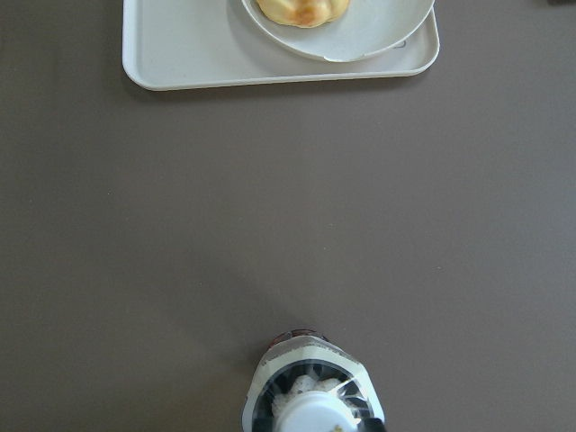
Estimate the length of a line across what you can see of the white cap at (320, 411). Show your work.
Real size ≈ 2.9 cm
Opposite edges: (282, 411), (350, 411)
Size in the image = 350 − 282 = 68 px
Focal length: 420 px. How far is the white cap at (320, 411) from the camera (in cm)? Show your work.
Distance = focal length × real size / size in the image = 420 × 2.9 / 68 = 17.9 cm
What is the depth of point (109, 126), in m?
0.393
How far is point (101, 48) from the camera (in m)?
0.411
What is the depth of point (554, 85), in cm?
40.8
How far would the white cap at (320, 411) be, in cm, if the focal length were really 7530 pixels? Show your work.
Distance = focal length × real size / size in the image = 7530 × 2.9 / 68 = 321.1 cm
